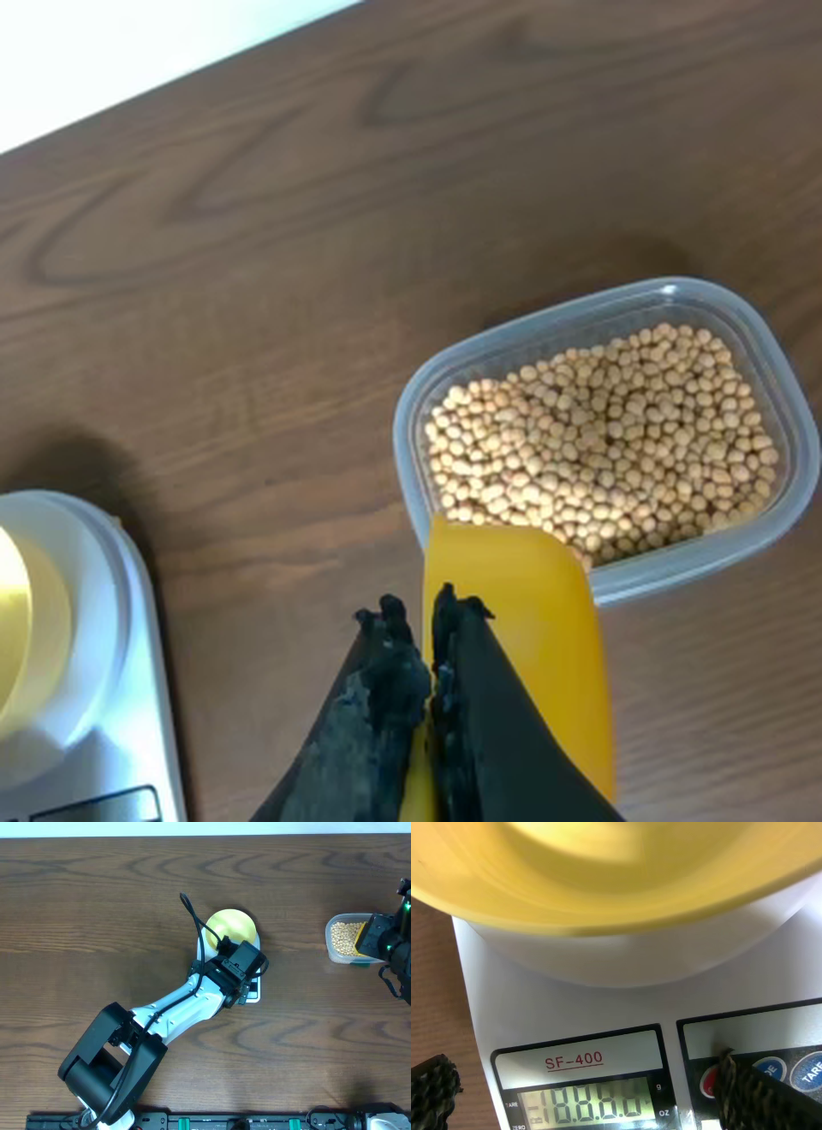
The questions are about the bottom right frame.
1. Is the gripper's aim off the pale-yellow bowl located at 585,873 by no more than 0.048 metres? Answer yes or no.
no
2. Lateral shift needed to align the end effector with the white scale located at 525,1019, in meters? Reply in plain English.
For the white scale located at 525,1019: 0.023 metres to the left.
3. How far to go forward till I'm level with the white scale located at 525,1019, in meters? Answer in a sentence.
The white scale located at 525,1019 is 0.019 metres ahead.
4. How far should the fingers shift up or down, in the wrist frame, to be in line with the white scale located at 525,1019, in meters? Tell me briefly.
Should be 0.010 metres up.
